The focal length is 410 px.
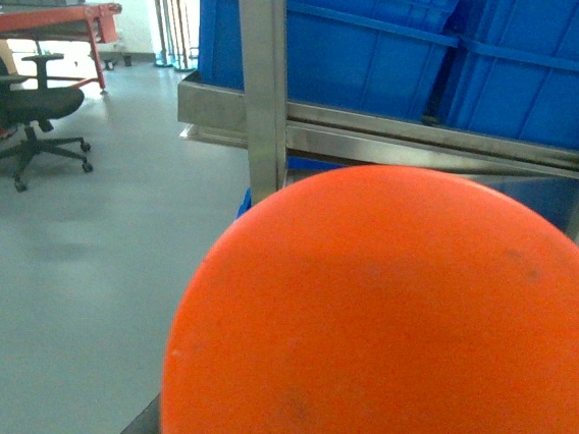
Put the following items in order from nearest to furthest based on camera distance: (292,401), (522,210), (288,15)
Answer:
(292,401)
(522,210)
(288,15)

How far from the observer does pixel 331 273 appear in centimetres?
6.8

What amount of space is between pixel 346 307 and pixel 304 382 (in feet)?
0.04

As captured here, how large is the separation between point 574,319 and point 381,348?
31 mm

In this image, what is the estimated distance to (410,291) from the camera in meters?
0.07

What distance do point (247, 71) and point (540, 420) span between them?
2.103 ft

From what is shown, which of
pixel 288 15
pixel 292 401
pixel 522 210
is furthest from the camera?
pixel 288 15

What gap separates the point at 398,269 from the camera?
6.7 cm

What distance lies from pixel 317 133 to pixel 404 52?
0.23 m

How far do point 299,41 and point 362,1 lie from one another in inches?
5.08

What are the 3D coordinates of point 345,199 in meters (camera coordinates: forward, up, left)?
(0.078, 0.003, -0.010)

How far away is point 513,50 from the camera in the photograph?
2.200ft

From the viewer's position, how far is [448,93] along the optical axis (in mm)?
785

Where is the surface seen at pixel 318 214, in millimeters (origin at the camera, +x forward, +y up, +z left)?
(76, 0, -5)

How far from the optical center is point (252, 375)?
0.06m

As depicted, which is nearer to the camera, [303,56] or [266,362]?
[266,362]

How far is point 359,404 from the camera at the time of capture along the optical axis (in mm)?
60

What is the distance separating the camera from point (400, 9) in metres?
0.71

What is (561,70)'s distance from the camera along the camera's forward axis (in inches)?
27.03

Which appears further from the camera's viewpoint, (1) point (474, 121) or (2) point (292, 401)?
(1) point (474, 121)

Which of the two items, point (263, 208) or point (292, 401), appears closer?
point (292, 401)

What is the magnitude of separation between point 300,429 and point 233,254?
3.1cm

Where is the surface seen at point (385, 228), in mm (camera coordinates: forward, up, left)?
(72, -2, -17)
